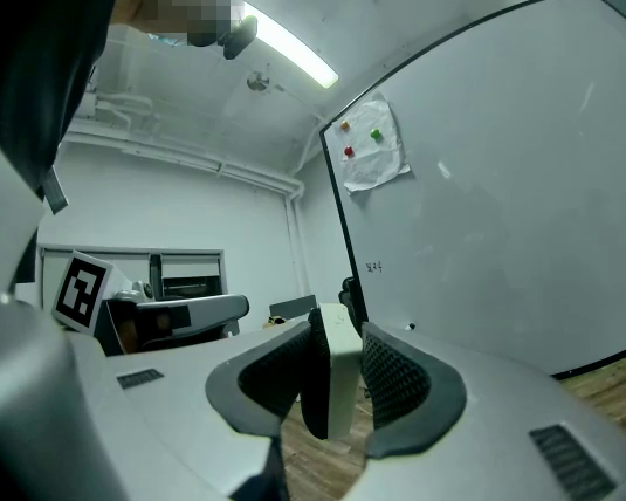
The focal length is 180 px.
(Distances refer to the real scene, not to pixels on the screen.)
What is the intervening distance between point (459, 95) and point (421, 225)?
1.102ft

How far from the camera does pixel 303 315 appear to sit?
2507mm

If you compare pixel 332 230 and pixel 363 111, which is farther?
pixel 332 230

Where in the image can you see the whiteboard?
[513,226]

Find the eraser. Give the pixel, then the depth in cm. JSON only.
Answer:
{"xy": [328, 378], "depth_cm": 9.4}

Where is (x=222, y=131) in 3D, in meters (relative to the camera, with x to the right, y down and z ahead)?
(-1.403, -1.742, 2.247)

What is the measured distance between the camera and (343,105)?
2022 mm

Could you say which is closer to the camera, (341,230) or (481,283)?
(481,283)

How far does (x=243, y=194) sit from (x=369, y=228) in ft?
8.433

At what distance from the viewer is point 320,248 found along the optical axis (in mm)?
2772

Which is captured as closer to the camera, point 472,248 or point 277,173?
point 472,248

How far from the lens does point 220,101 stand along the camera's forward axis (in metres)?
1.776

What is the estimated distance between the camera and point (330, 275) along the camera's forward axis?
260.9 cm

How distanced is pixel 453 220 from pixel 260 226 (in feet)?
8.533

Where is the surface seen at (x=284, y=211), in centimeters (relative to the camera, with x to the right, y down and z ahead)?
(-49.2, -67.1, 302.2)

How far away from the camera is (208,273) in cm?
212.7

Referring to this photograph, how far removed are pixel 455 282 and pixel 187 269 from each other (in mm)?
2457

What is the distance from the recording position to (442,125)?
11.23 inches

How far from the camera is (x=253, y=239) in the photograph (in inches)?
98.92
